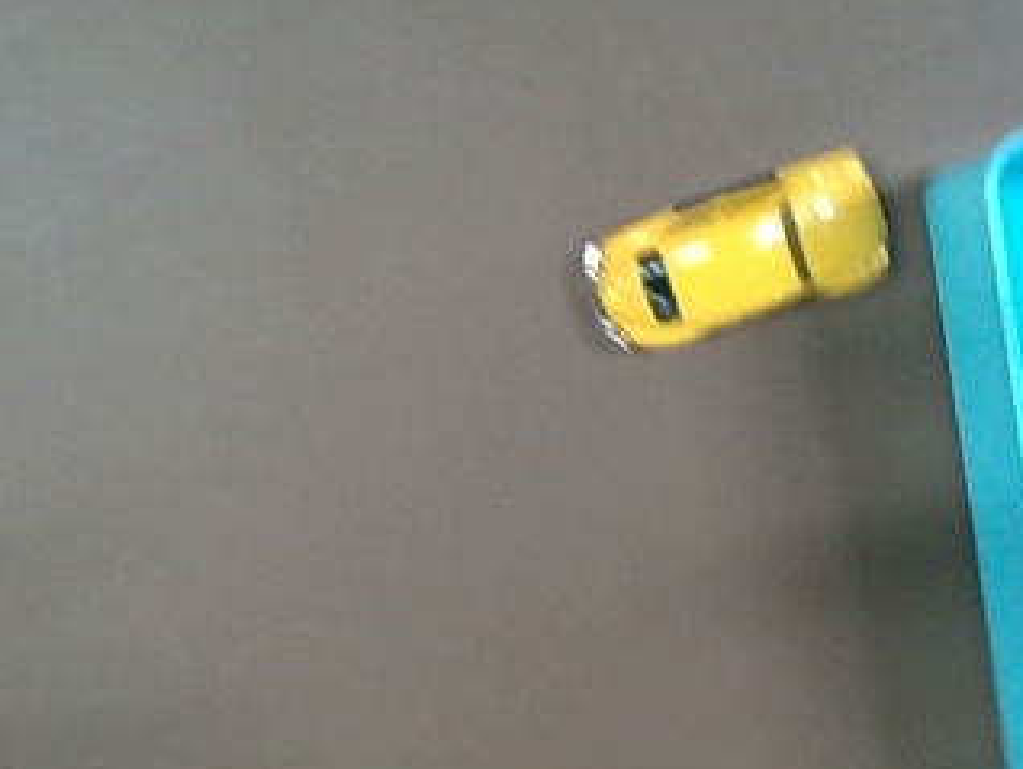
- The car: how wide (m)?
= 0.045
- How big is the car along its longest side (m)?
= 0.104
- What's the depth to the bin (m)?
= 0.421
